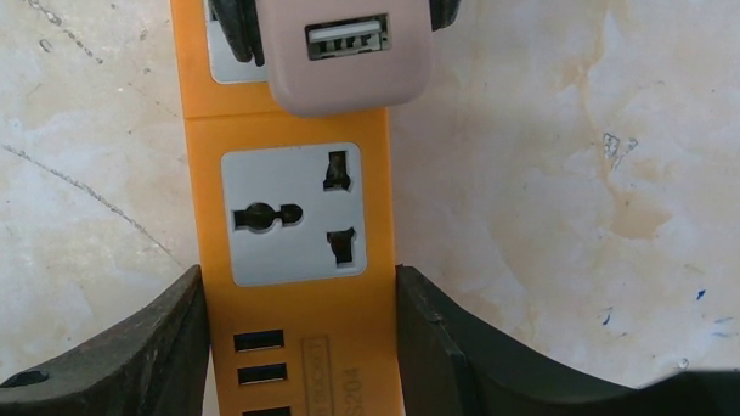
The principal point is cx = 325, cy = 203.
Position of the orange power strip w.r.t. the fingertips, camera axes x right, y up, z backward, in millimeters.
(-2, -12, 16)
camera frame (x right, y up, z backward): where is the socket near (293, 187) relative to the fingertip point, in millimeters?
(-4, 24, 23)
